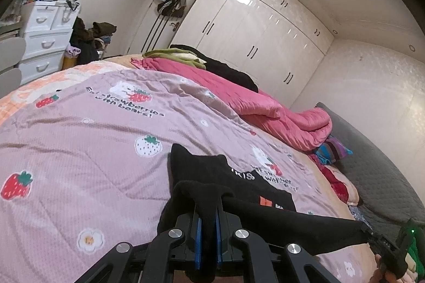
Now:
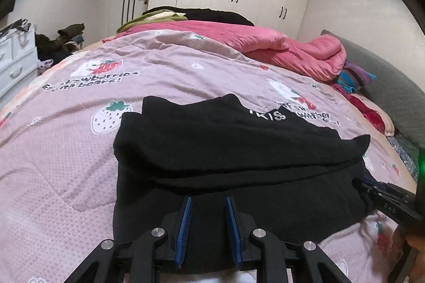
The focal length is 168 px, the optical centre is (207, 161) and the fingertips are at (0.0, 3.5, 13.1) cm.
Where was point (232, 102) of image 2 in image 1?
[222, 160]
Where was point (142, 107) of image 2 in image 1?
[171, 150]
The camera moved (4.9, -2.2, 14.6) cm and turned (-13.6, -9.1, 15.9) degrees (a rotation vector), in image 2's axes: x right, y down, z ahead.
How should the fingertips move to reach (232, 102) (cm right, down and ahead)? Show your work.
In image 1: (222, 160)
Lens distortion: too large to triangulate
Depth ≈ 27.0 cm
Right of the camera ≈ 4.2 cm
Down from the camera ≈ -9.9 cm
Offset = (right, down, depth) - fingertips = (4.2, -9.9, 27.0) - (0.0, 3.5, 13.1) = (4.2, -13.4, 13.9) cm
If I closed now, would that point be between the fingertips? no
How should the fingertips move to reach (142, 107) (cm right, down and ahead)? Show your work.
In image 1: (171, 150)
Lens distortion: too large to triangulate
Depth ≈ 19.5 cm
Right of the camera ≈ -8.3 cm
Down from the camera ≈ -6.8 cm
Offset = (right, down, depth) - fingertips = (-8.3, -6.8, 19.5) - (0.0, 3.5, 13.1) = (-8.3, -10.3, 6.4) cm
If I closed now, would that point be between the fingertips? no
